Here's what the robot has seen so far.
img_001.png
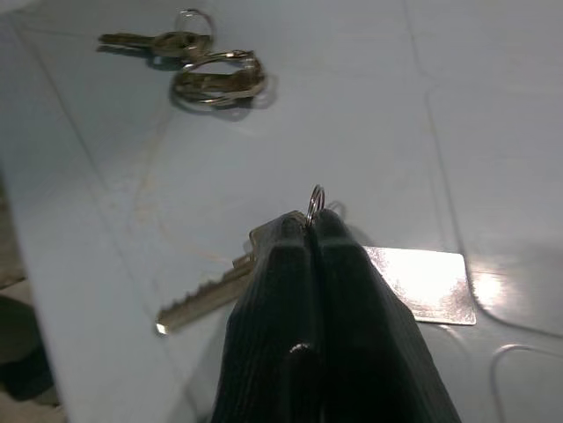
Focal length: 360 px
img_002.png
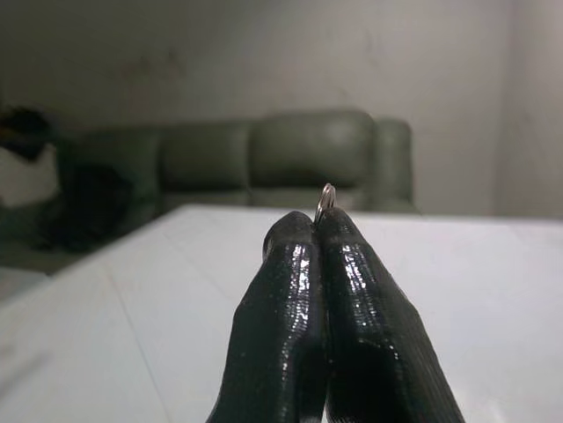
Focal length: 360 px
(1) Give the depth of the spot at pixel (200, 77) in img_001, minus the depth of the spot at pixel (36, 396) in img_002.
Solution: -0.131 meters.
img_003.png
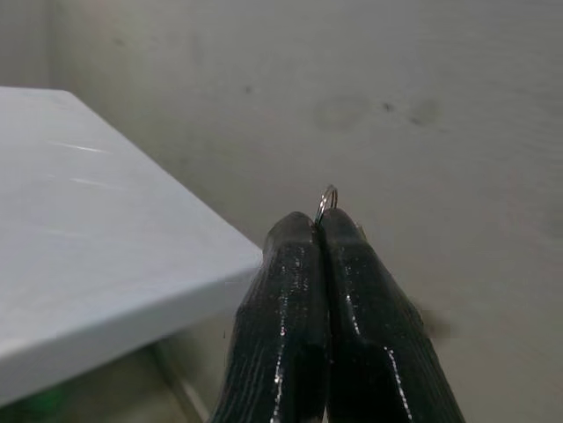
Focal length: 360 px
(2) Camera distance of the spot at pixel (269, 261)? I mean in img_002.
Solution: 0.072 meters.
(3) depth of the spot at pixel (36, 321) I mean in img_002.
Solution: 0.393 meters.
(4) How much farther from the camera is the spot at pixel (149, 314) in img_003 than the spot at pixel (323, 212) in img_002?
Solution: 0.152 meters.
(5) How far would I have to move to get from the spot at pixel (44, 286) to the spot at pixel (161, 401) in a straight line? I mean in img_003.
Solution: 0.803 meters.
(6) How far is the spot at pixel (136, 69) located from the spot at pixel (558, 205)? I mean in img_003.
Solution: 0.821 meters.
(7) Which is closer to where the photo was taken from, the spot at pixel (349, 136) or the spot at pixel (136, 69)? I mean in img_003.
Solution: The spot at pixel (349, 136).
